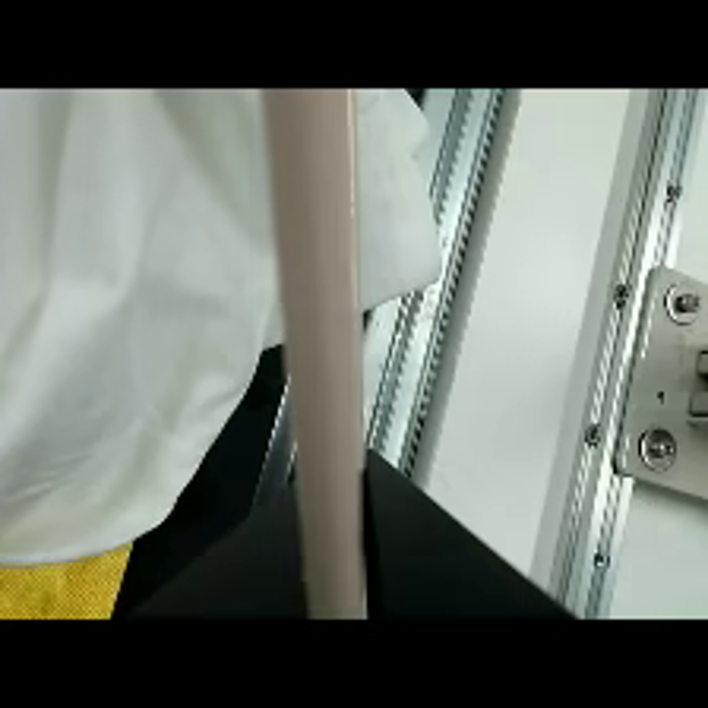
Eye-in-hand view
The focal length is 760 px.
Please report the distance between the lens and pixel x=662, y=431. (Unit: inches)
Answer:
~13.3 in.
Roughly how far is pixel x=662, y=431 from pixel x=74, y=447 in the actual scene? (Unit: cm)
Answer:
~25.0 cm.
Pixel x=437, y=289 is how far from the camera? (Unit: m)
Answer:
~0.336 m.
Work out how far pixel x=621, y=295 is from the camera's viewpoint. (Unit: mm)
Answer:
~356 mm.
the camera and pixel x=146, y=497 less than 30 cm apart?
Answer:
Yep.
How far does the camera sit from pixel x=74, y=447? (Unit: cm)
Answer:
~23.3 cm.
